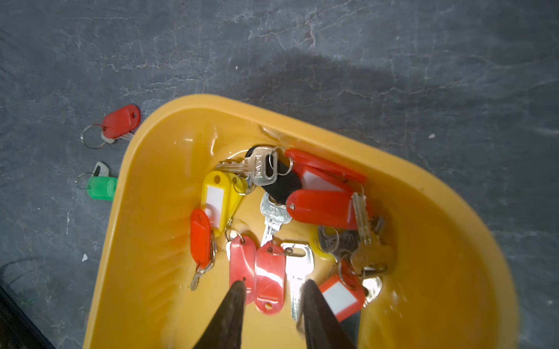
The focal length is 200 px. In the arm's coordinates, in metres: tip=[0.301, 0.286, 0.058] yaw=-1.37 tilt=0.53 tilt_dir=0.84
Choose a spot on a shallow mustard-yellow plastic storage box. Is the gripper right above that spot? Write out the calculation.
Shallow mustard-yellow plastic storage box: pixel (445, 303)
Going straight down, the gripper lands at: (295, 248)
Gap right in the image ≈ 0.069 m
Gap up in the image ≈ 0.005 m (measured in the arm's xy plane; from this camera angle, the point appears below the landing spot)
Image right, in the arm's axes = (cos(yaw), sin(yaw)) = (cos(-1.37), sin(-1.37)) = (0.199, -0.980)
Image up, in the arm's axes = (-sin(yaw), cos(yaw)) = (0.980, 0.199)
Move = gap right × image right + gap up × image up = 0.069 × (0.199, -0.980) + 0.005 × (0.980, 0.199) = (0.019, -0.067) m
Target = tip + move = (0.301, 0.286) + (0.019, -0.067) = (0.320, 0.219) m
Distance to move = √(0.019² + (-0.067)²) = 0.070 m
Lined up (within 0.02 m)? 0.070 ≥ 0.02, so no
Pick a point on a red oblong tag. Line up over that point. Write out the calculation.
Red oblong tag: pixel (270, 263)
Going straight down, the gripper lands at: (295, 248)
Gap right in the image ≈ -0.016 m
Gap up in the image ≈ -0.010 m
Image right, in the arm's axes = (cos(yaw), sin(yaw)) = (cos(-1.37), sin(-1.37)) = (0.199, -0.980)
Image up, in the arm's axes = (-sin(yaw), cos(yaw)) = (0.980, 0.199)
Move = gap right × image right + gap up × image up = -0.016 × (0.199, -0.980) + (-0.010) × (0.980, 0.199) = (-0.013, 0.014) m
Target = tip + move = (0.301, 0.286) + (-0.013, 0.014) = (0.288, 0.300) m
Distance to move = √((-0.013)² + 0.014²) = 0.019 m
Lined up already (within 0.02 m)? 0.019 < 0.02, so yes
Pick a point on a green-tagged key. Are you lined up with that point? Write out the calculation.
Green-tagged key: pixel (102, 185)
Going straight down, the gripper lands at: (295, 248)
Gap right in the image ≈ -0.201 m
Gap up in the image ≈ 0.033 m
Image right, in the arm's axes = (cos(yaw), sin(yaw)) = (cos(-1.37), sin(-1.37)) = (0.199, -0.980)
Image up, in the arm's axes = (-sin(yaw), cos(yaw)) = (0.980, 0.199)
Move = gap right × image right + gap up × image up = -0.201 × (0.199, -0.980) + 0.033 × (0.980, 0.199) = (-0.008, 0.204) m
Target = tip + move = (0.301, 0.286) + (-0.008, 0.204) = (0.293, 0.490) m
Distance to move = √((-0.008)² + 0.204²) = 0.204 m
Lined up (within 0.02 m)? 0.204 ≥ 0.02, so no
